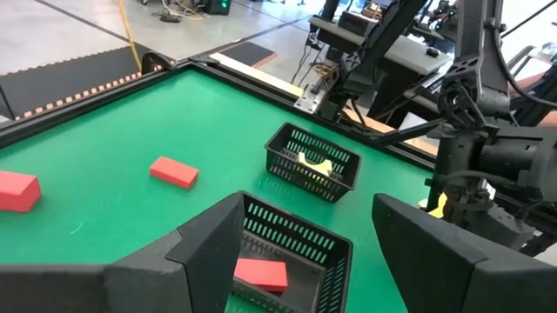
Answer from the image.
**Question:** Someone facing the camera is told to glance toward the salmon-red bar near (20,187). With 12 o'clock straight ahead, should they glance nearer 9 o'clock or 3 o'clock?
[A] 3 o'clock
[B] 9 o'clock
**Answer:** A

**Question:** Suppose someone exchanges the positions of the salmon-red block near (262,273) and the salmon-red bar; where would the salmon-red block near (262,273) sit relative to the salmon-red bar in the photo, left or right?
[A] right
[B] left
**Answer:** B

